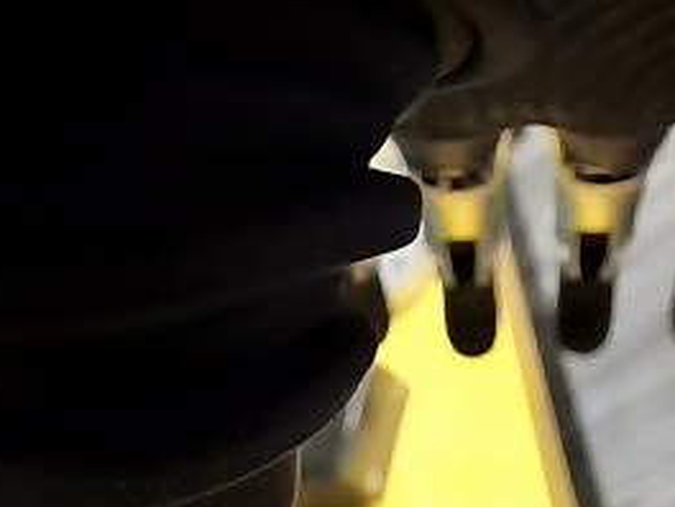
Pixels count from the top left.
**Question:** how far away is the surface at column 622, row 1 from the camera in this shot
In centimeters, please. Return JSON.
**Answer:** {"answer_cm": 7.0}

**Question:** the depth at the surface at column 481, row 195? In centimeters, please. Return JSON.
**Answer:** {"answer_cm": 12.0}

**Question:** Camera-to-surface at column 377, row 129 range? In centimeters, please. Return JSON.
**Answer:** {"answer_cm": 6.2}

**Question:** How far off is the surface at column 464, row 323 from whoever took this picture? In centimeters, please. Return JSON.
**Answer:** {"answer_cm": 15.2}

**Question:** Which is the more faraway one, the surface at column 11, row 503 or the surface at column 635, row 80? Return JSON.
**Answer:** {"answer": "surface at column 635, row 80"}

**Question:** Can you tell how far the surface at column 640, row 129 is from the camera? In centimeters, please. Return JSON.
**Answer:** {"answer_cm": 8.8}

**Question:** How long would a straight line from the surface at column 635, row 80 to the surface at column 640, row 129 be? In centimeters, please. Return JSON.
**Answer:** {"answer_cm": 1.2}

